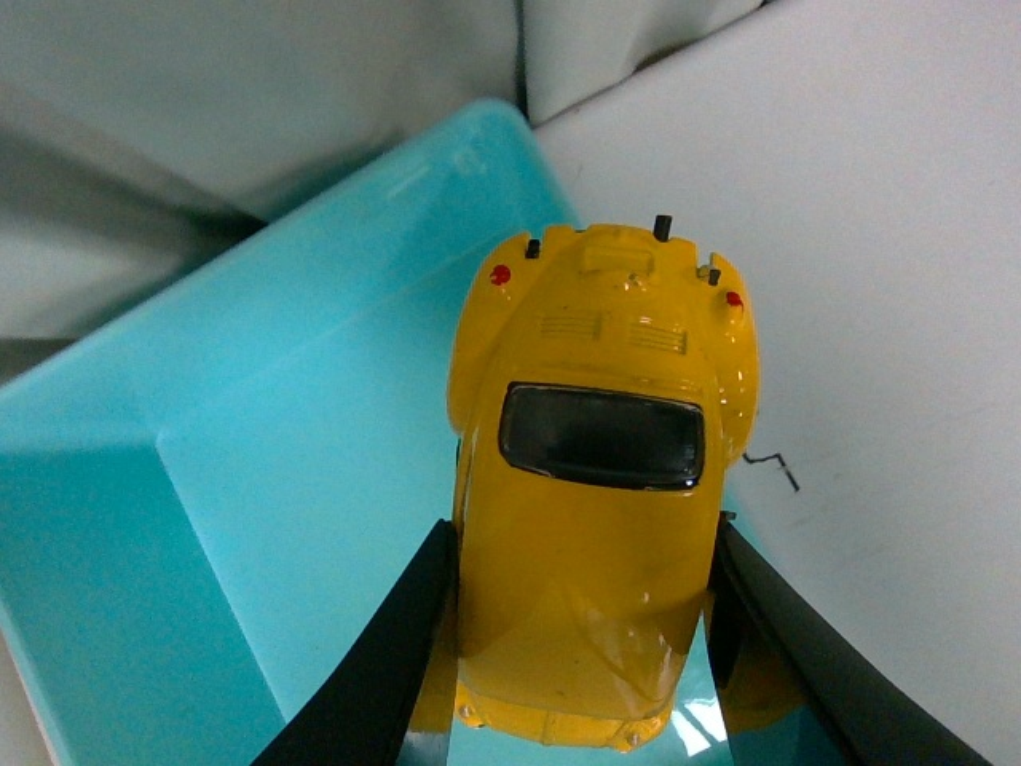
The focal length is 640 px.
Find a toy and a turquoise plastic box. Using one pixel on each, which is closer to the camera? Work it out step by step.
Toy: pixel (603, 390), depth ≈ 8.0 cm
Turquoise plastic box: pixel (228, 466), depth ≈ 31.8 cm
Compare the depths: 8.0 < 31.8
Answer: toy
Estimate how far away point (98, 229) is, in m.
0.195
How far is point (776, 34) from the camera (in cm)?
29.1
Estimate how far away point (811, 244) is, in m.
0.288
